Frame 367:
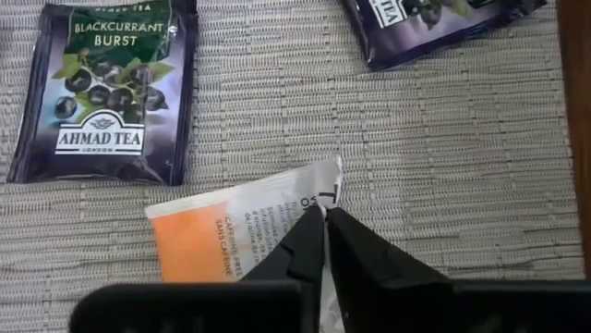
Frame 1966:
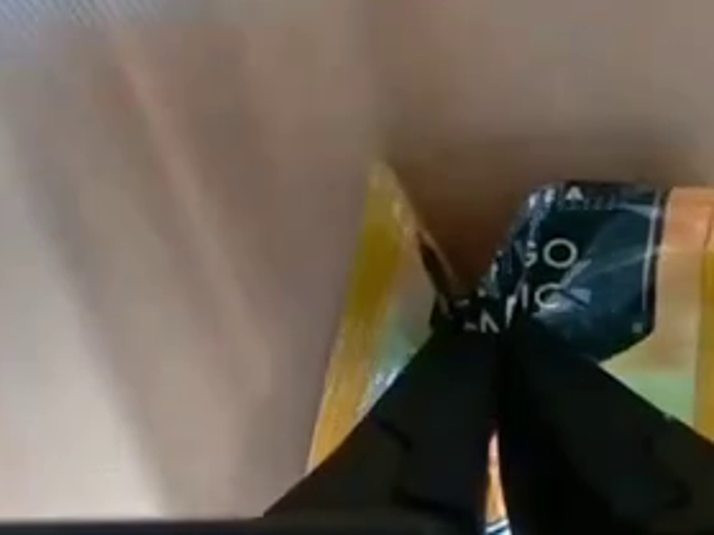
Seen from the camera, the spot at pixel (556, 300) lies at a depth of one hundred one millimetres.
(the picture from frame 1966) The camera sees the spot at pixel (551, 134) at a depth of ninety-six millimetres.
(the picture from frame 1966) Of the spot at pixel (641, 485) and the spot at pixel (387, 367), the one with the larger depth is the spot at pixel (387, 367).
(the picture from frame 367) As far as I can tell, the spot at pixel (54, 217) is ninety-eight millimetres from the camera.
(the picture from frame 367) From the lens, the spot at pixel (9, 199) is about ninety-eight millimetres away.
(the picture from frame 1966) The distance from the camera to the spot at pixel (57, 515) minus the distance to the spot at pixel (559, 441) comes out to sixty-one millimetres.
